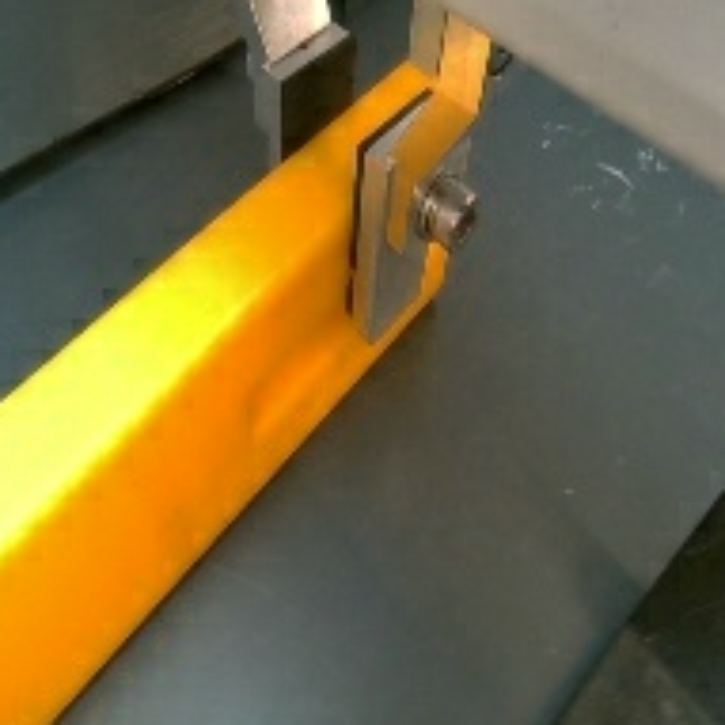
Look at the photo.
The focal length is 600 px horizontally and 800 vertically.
Straight-line distance, the spot at <62, 214> to the spot at <476, 358>? Report lengths in centimetres. Round it. Answer in a sentence. -> That's roughly 15 cm.
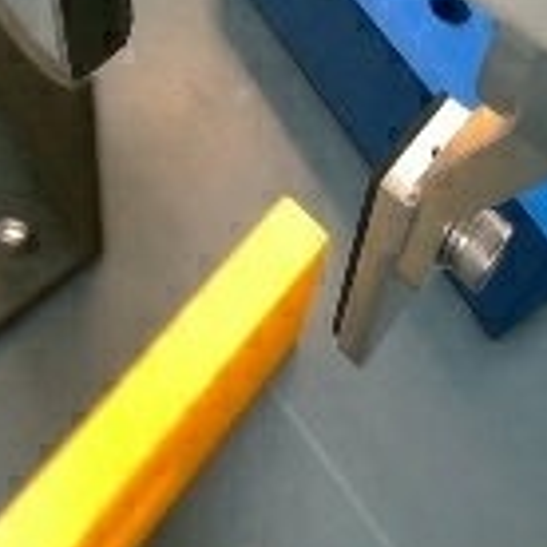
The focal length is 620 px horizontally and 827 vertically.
Straight-line distance, the spot at <204, 374> to the spot at <330, 497>? Report lengths in centimetres. Round it. Answer in a sentence. -> That's roughly 7 cm.
